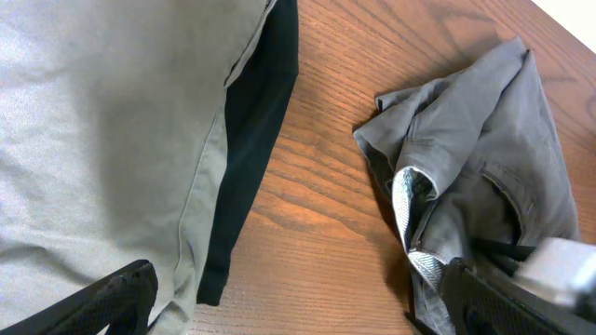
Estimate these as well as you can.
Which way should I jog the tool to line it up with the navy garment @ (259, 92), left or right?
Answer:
Left
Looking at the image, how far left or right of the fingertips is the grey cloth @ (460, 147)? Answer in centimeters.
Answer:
12.5 cm to the right
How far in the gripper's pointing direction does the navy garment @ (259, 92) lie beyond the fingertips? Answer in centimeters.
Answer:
15.1 cm
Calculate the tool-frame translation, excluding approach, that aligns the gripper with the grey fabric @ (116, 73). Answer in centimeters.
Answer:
10.3 cm to the left; 4.5 cm up
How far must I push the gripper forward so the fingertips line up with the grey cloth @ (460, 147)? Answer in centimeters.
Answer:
14.8 cm
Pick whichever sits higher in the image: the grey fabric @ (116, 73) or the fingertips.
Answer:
The grey fabric @ (116, 73)
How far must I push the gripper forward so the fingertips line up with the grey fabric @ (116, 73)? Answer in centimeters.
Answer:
10.5 cm
